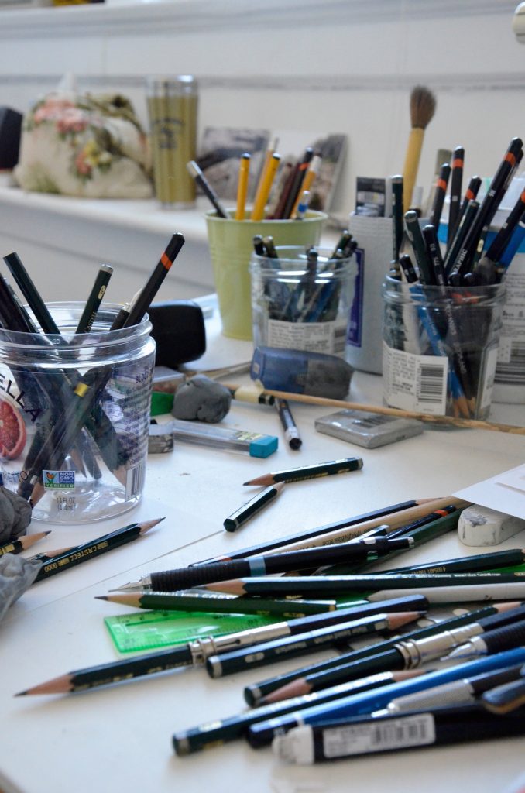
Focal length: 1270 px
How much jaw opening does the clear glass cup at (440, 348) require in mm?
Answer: Close to 85 mm.
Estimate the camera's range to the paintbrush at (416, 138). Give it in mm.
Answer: Its depth is about 1066 mm.
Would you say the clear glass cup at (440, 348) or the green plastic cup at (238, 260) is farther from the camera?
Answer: The green plastic cup is farther.
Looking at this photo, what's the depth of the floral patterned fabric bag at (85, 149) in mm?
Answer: It's about 1721 mm away.
